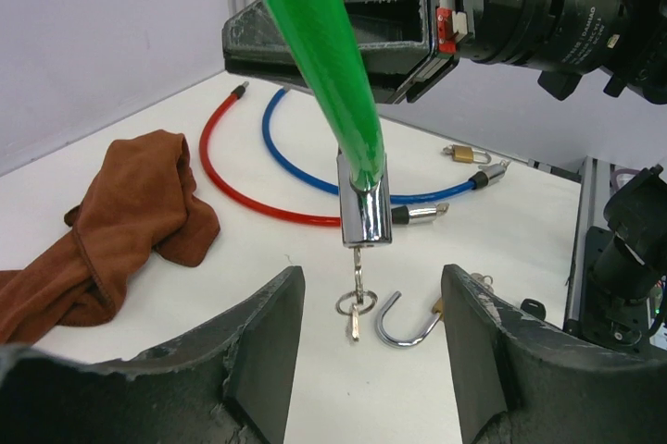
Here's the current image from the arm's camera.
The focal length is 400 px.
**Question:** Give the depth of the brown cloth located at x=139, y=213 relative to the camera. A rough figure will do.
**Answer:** About 46 cm.

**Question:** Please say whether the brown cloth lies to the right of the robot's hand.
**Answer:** Nope.

